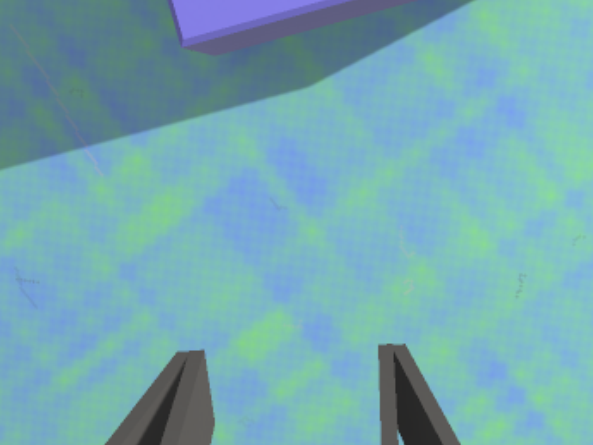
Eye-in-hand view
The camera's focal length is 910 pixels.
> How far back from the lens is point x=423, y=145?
15.9 centimeters.
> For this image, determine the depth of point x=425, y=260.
16.2 centimeters.
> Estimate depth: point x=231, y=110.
16.4 centimeters.
